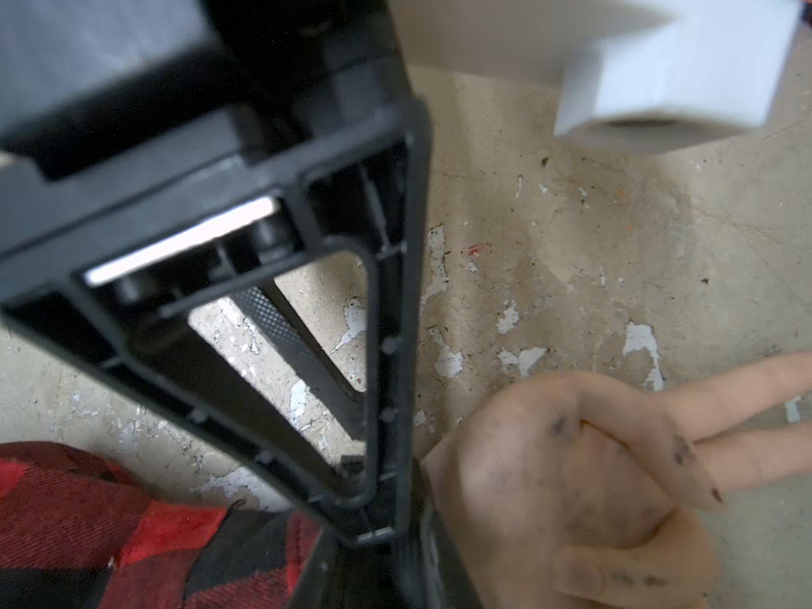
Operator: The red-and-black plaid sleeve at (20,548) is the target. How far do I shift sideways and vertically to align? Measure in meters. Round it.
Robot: You'd go 0.10 m left and 0.01 m down.
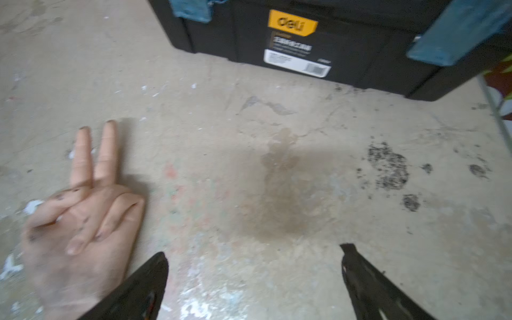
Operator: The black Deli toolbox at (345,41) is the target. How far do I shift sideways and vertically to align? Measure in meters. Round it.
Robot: You'd go 0.10 m right and 0.11 m up.
